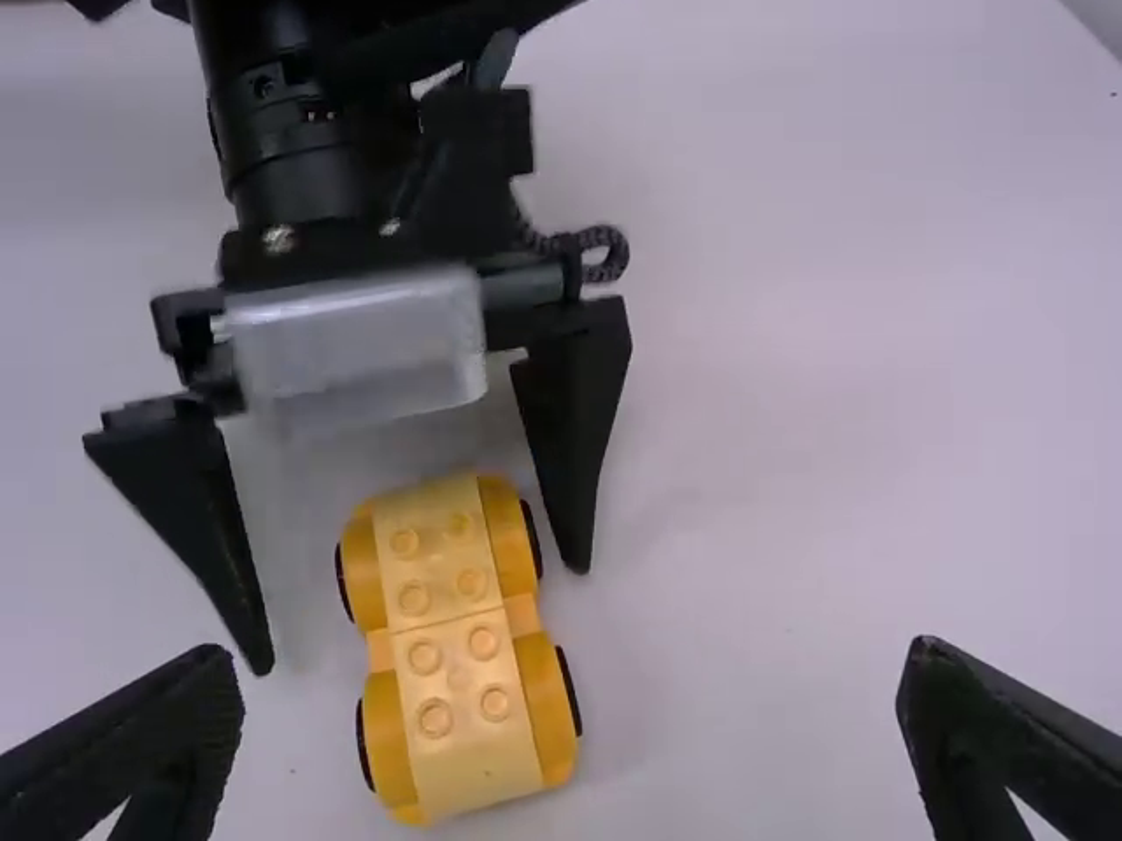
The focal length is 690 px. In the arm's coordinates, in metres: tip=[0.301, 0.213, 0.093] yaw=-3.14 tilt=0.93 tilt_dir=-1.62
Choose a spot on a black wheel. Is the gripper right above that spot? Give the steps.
Black wheel: pixel (579, 726)
Going straight down, the gripper lands at: (546, 728)
Offset right in the image ≈ 0.010 m
Offset up in the image ≈ 0.002 m
Image right, in the arm's axes = (cos(yaw), sin(yaw)) = (cos(-3.14), sin(-3.14)) = (-1.000, -0.002)
Image up, in the arm's axes = (-sin(yaw), cos(yaw)) = (0.002, -1.000)
Move = offset right × image right + offset up × image up = 0.010 × (-1.000, -0.002) + 0.002 × (0.002, -1.000) = (-0.010, -0.002) m
Goal = tip + move = (0.301, 0.213) + (-0.010, -0.002) = (0.291, 0.211) m
Distance to move = √((-0.010)² + (-0.002)²) = 0.010 m
Lined up (within 0.02 m)? 0.010 < 0.02, so yes
